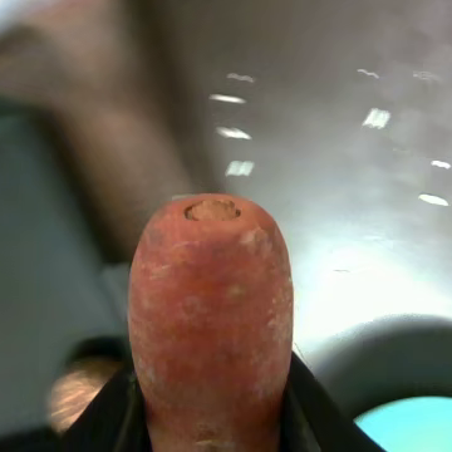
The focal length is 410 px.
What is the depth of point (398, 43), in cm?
15.0
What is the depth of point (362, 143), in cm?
16.3
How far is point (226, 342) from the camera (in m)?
0.064
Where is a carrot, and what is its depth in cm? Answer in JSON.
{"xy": [210, 293], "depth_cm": 6.3}
